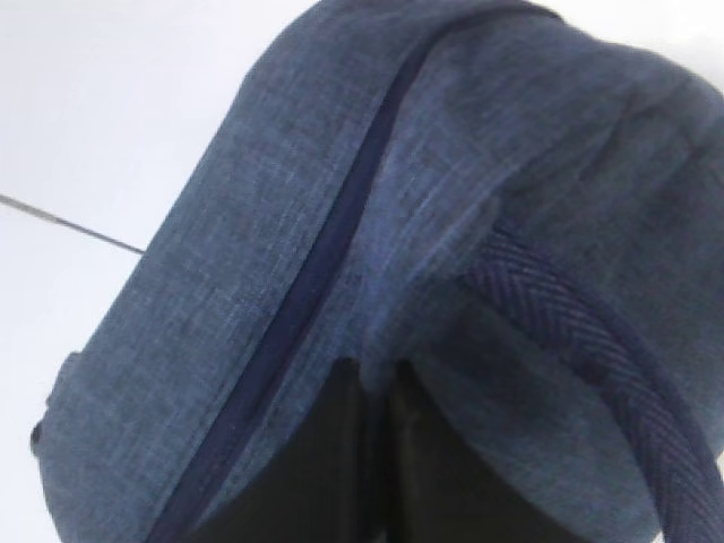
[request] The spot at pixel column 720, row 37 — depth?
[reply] Roughly 223 millimeters.
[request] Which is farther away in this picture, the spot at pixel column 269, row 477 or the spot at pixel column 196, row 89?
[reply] The spot at pixel column 196, row 89, by depth.
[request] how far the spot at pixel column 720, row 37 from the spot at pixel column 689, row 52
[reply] Approximately 11 millimeters.
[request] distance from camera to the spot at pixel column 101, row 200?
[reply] 363 millimeters or so.
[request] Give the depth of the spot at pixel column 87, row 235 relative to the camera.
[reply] Roughly 362 millimeters.
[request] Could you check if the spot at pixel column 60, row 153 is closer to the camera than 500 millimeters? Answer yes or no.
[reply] Yes
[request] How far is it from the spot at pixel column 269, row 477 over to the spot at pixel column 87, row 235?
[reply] Roughly 333 millimeters.
